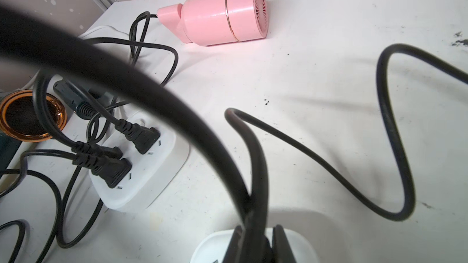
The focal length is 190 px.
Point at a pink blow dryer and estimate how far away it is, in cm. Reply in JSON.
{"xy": [221, 16], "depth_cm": 26.2}
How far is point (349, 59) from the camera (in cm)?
23.4
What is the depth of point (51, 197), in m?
0.260
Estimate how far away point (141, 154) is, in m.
0.211
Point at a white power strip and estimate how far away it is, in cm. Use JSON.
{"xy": [155, 167], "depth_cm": 19.9}
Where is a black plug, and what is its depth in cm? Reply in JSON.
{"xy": [142, 135], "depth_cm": 20.4}
